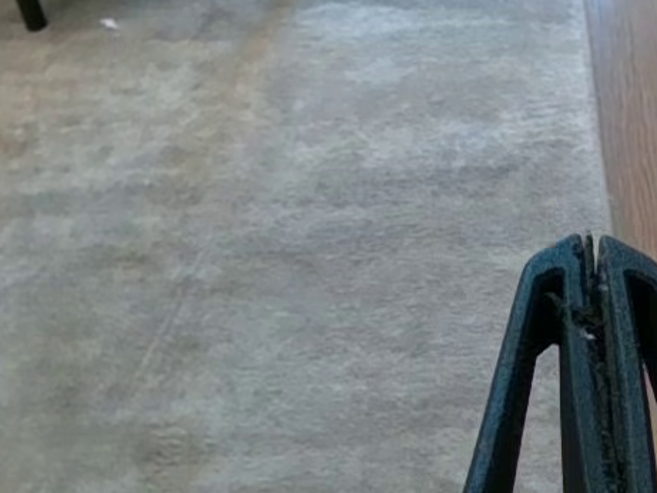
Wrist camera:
<question>Find the distance between the point at 267,426 and the camera.
[A] 32.8 centimeters
[B] 88.3 centimeters
[C] 53.8 centimeters</question>
<answer>[B] 88.3 centimeters</answer>
<question>camera to the point at 490,116 distance pls
[A] 246.0 centimeters
[B] 112.1 centimeters</question>
<answer>[B] 112.1 centimeters</answer>
<question>How far away from the viewer does the point at 280,136 sit?
[A] 245.5 centimeters
[B] 115.5 centimeters
[C] 168.3 centimeters
[D] 357.9 centimeters</question>
<answer>[B] 115.5 centimeters</answer>
<question>What's the depth to the point at 406,371?
[A] 89.2 centimeters
[B] 63.3 centimeters</question>
<answer>[A] 89.2 centimeters</answer>
